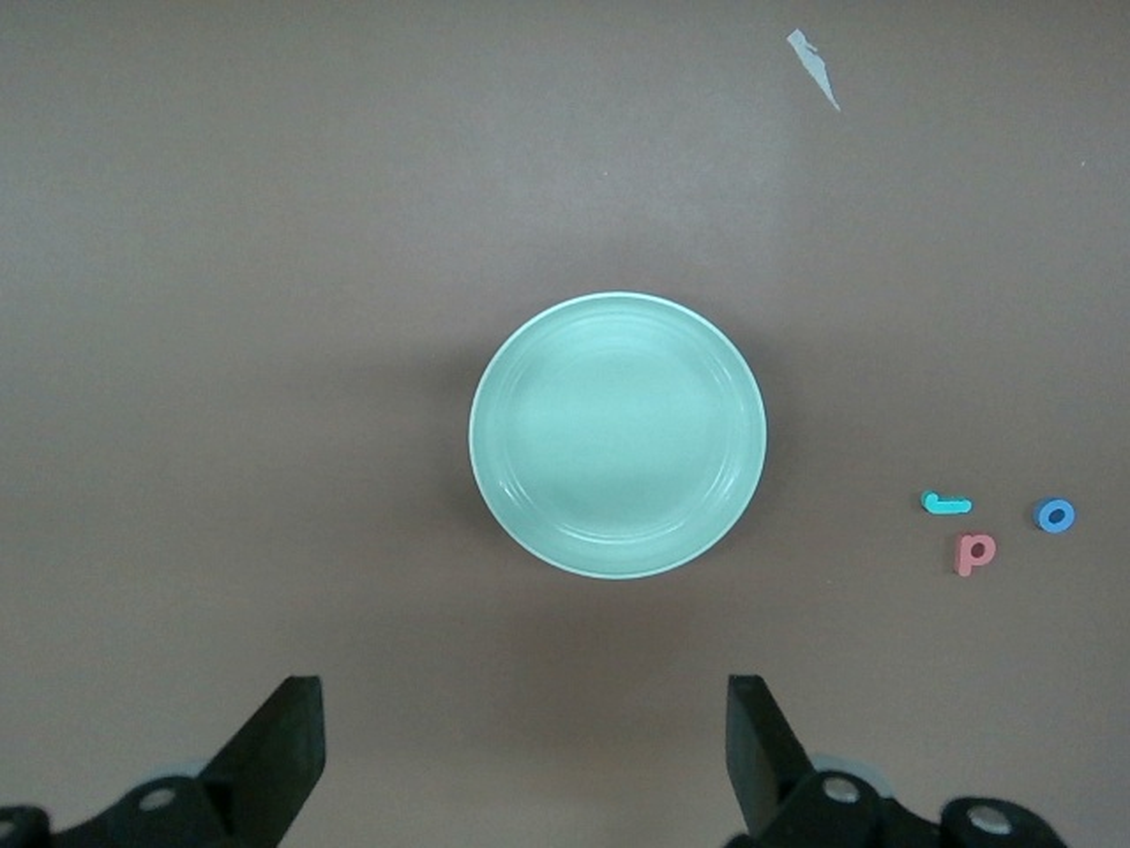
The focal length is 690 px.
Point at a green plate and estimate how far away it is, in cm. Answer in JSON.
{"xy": [618, 410], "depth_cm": 47.4}
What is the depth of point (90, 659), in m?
0.540
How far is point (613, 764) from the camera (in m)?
0.548
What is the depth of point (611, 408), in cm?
47.4
